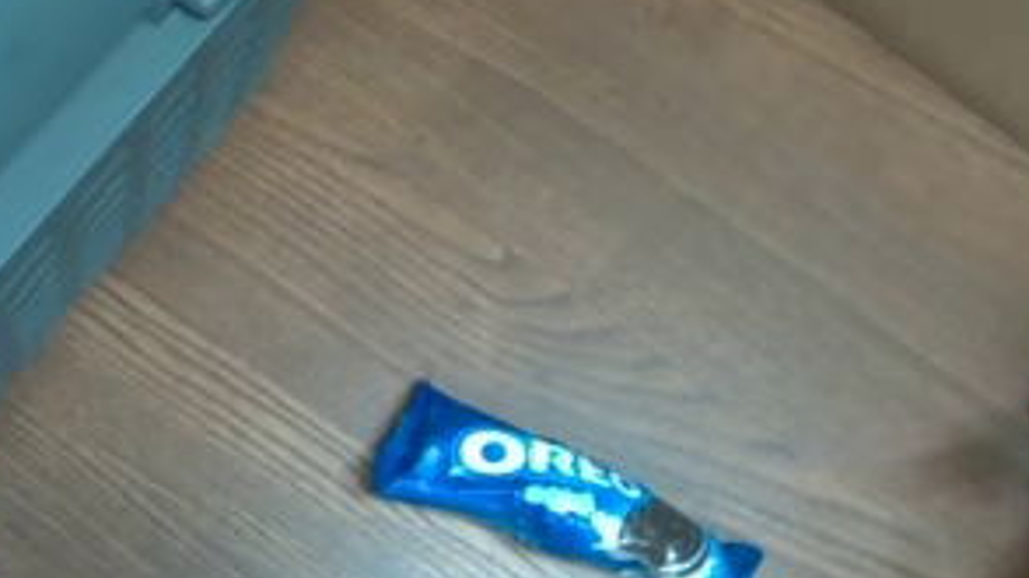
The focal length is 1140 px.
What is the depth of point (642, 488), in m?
0.531
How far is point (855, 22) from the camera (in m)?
0.701
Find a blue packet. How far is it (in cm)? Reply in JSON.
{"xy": [467, 464], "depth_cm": 51.6}
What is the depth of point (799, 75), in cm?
67.7
